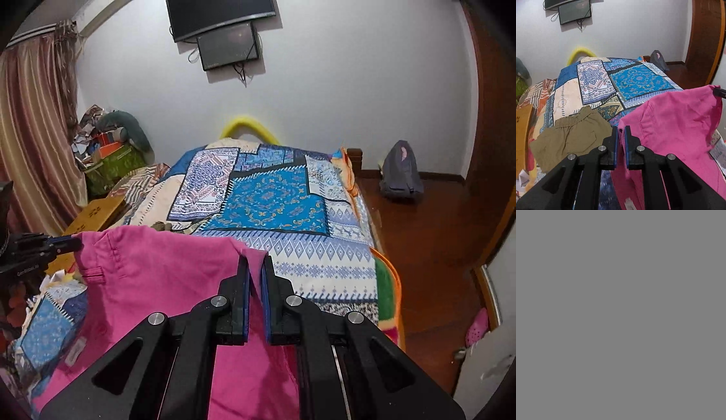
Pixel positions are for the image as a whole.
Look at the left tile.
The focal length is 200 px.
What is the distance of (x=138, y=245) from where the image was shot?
187mm

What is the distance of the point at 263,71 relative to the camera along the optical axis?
3.610 ft

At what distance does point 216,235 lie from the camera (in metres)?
0.373

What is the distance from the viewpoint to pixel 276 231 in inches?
14.25

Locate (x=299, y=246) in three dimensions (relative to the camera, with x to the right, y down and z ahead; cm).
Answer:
(8.1, 5.6, 33.8)

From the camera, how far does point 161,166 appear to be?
1014 mm

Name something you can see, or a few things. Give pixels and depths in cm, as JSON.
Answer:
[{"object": "grey backpack", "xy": [400, 178], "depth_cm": 105.9}, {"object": "pants", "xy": [155, 277], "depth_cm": 17.5}]

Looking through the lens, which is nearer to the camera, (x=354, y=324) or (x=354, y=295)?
(x=354, y=324)

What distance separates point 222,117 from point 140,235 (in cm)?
139.2

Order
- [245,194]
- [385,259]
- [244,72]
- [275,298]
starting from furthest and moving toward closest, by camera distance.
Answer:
[244,72]
[245,194]
[385,259]
[275,298]

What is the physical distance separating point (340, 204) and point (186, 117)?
4.693 feet

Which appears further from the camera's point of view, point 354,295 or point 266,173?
point 266,173

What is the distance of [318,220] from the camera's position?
37.5 centimetres

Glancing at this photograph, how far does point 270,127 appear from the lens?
1.353 meters

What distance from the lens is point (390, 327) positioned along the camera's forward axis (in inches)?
9.07

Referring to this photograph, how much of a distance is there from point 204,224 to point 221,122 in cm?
119.9

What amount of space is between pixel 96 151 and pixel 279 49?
161.7 cm

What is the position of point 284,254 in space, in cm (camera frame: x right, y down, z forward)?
(5.5, 6.8, 33.3)
